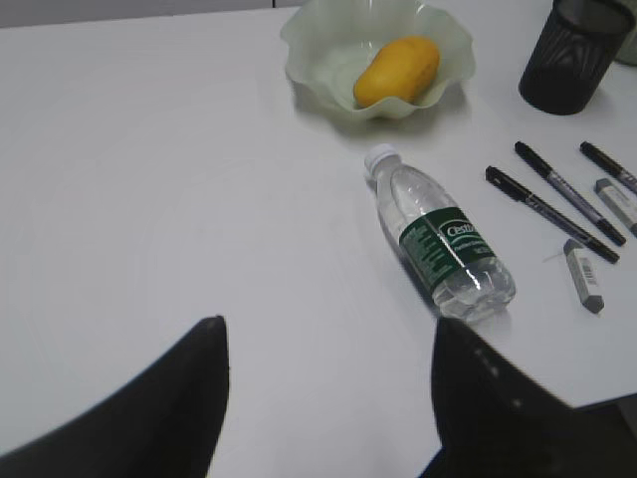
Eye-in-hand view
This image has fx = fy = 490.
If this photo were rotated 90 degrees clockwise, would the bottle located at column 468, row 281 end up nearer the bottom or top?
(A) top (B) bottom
(B) bottom
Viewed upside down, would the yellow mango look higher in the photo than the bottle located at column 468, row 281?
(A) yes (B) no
(B) no
